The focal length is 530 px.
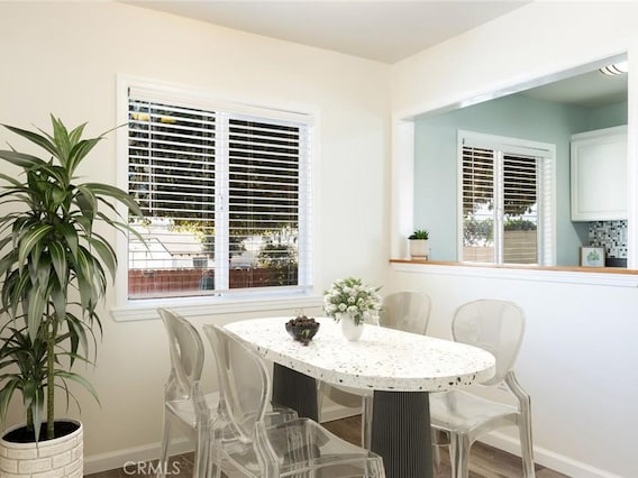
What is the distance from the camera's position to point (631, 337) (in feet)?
8.83

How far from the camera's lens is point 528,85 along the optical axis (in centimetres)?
325

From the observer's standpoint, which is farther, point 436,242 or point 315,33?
point 436,242

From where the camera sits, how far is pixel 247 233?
3.60m

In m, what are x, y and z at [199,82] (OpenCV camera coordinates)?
(-0.76, -1.00, 3.34)

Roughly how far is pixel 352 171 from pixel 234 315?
4.65 feet

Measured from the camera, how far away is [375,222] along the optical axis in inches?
163

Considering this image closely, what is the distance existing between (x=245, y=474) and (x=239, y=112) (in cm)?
237

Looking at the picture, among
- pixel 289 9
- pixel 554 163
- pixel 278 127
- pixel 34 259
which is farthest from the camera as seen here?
pixel 554 163

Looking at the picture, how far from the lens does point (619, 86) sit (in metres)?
4.85

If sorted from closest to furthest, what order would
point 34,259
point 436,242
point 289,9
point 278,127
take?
point 34,259 → point 289,9 → point 278,127 → point 436,242

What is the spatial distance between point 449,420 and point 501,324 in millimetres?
609

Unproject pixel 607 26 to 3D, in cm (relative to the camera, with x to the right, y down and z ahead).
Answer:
(150, -111, 278)

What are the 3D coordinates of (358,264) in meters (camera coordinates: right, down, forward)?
(0.30, 0.19, 4.04)

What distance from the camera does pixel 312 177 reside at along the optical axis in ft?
12.6

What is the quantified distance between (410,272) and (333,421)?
1251 millimetres

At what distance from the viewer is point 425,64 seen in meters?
3.91

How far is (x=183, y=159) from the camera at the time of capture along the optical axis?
3.32 m

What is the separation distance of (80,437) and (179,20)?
2452 millimetres

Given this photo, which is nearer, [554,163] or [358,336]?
[358,336]

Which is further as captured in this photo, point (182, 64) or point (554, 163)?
point (554, 163)

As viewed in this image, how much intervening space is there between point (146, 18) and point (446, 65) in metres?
2.03

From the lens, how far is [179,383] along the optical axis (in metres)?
2.48
